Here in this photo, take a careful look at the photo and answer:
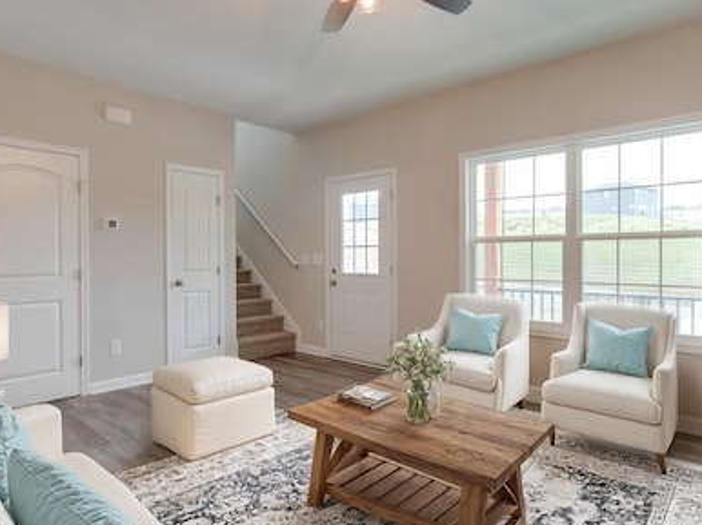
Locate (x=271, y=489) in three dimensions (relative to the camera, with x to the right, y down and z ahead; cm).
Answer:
(-40, 114, 250)

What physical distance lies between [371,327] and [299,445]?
88.7 inches

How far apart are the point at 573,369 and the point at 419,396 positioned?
1486 millimetres

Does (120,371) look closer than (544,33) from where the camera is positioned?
No

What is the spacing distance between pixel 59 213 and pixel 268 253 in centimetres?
271

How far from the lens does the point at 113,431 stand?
3.33 m

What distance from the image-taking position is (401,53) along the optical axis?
362cm

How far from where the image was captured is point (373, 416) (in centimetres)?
233

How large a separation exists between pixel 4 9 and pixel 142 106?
1496mm

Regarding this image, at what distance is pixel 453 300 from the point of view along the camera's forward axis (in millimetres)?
4031

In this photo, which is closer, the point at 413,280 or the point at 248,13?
the point at 248,13

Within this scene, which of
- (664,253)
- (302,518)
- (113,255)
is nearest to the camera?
(302,518)

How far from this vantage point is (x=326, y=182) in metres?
5.59

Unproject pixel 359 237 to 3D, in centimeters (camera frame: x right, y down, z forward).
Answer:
(9, -27, 531)

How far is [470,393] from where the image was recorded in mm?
3329

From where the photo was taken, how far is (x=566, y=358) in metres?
3.19

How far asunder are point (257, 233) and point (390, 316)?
97.0 inches

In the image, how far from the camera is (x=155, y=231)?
15.1ft

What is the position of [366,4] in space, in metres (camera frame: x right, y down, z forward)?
(0.07, -1.11, 2.12)

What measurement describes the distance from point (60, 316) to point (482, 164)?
12.4 ft

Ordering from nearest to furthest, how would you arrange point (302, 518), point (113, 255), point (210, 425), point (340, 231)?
point (302, 518) < point (210, 425) < point (113, 255) < point (340, 231)

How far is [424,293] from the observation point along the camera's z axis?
15.4 feet

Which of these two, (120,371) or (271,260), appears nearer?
(120,371)
